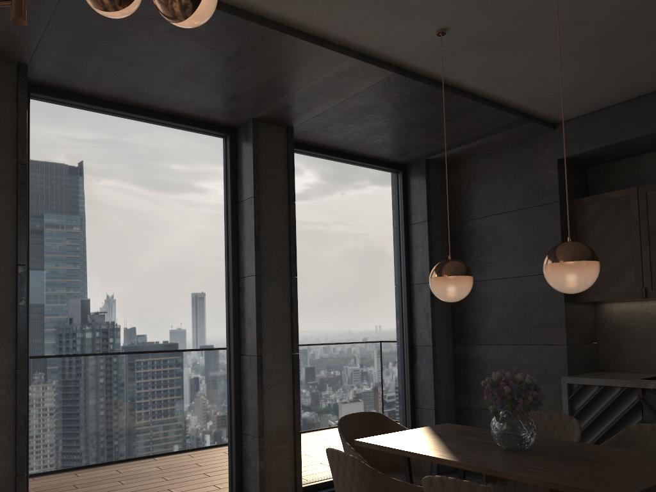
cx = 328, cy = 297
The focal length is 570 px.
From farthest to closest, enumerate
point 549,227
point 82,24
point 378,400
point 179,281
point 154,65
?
1. point 378,400
2. point 549,227
3. point 179,281
4. point 154,65
5. point 82,24

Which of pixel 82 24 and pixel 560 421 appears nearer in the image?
pixel 82 24

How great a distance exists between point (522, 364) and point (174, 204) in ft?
10.5

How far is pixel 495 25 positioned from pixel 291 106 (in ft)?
5.05

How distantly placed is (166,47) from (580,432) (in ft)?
10.6

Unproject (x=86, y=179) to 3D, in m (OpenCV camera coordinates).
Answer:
(-1.63, -0.80, 3.82)

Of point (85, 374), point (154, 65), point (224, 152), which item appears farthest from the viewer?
point (224, 152)

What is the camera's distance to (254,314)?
4.23 m

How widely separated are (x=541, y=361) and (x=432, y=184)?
198 centimetres

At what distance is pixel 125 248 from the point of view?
3.96 metres

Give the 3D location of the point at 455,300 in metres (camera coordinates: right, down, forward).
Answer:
(0.69, 0.02, 3.09)

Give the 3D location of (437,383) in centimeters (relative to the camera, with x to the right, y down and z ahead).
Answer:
(105, 82, 542)

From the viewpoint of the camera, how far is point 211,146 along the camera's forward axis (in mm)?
4411

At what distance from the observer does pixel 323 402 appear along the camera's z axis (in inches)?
194

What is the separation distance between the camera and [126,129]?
401cm

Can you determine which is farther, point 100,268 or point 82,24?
point 100,268

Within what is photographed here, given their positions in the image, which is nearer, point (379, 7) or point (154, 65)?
point (379, 7)

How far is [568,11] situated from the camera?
9.98ft

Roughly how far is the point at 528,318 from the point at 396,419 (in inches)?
61.1

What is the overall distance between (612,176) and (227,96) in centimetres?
329

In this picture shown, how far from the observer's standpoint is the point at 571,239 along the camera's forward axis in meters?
4.76

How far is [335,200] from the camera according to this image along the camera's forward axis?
5139mm

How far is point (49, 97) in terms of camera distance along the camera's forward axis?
3.68 meters
